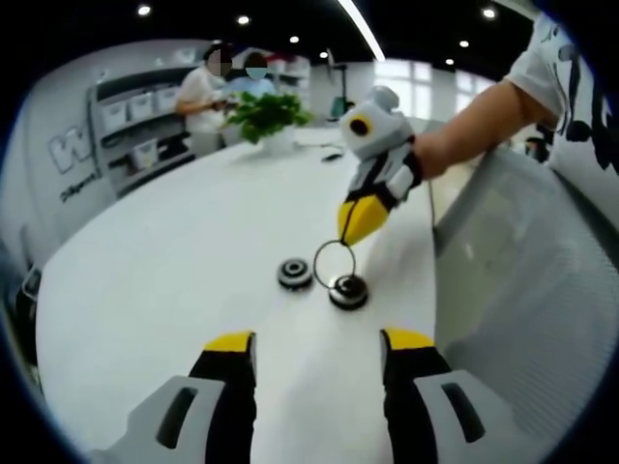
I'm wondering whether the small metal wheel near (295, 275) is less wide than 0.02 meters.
No

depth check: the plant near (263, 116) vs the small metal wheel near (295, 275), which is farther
The plant, by depth.

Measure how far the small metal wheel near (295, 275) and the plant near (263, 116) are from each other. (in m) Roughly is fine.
Around 0.73 meters.

